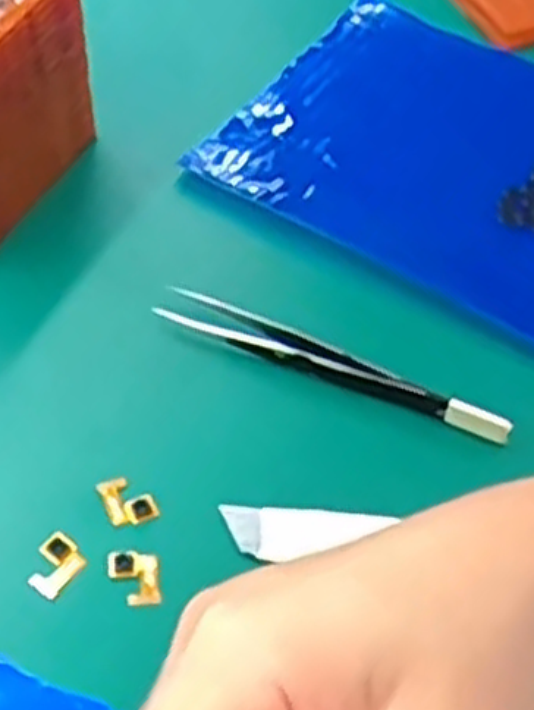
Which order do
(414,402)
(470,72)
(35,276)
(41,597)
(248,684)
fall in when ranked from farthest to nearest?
(470,72) > (35,276) > (414,402) > (41,597) > (248,684)

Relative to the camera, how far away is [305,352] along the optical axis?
0.357 metres

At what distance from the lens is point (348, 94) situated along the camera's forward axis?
44.7 centimetres

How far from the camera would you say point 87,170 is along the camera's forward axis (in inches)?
16.91

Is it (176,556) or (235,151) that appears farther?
(235,151)

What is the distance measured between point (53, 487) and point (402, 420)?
11.6 cm

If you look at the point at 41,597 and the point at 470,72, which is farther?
the point at 470,72

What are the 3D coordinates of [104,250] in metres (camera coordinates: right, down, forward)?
(-0.062, -0.039, 0.400)

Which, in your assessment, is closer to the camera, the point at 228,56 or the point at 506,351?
the point at 506,351

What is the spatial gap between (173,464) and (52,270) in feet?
0.336

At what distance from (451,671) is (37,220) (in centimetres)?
28.3

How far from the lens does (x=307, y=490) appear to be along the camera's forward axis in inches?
13.01

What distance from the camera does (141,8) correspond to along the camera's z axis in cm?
50.1

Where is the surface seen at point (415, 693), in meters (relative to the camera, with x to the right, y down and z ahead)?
(0.026, 0.059, 0.179)

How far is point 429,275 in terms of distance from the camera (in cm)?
38.4

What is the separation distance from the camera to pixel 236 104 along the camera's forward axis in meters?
0.448

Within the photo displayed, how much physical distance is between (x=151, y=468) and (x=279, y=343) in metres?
0.063

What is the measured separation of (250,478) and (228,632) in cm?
14.9

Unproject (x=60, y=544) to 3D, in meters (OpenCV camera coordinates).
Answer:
(-0.063, 0.058, 0.317)

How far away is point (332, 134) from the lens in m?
0.436

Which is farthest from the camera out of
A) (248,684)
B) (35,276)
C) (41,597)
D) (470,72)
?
(470,72)

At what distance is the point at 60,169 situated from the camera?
0.416m

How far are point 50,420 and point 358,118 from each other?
0.612 feet
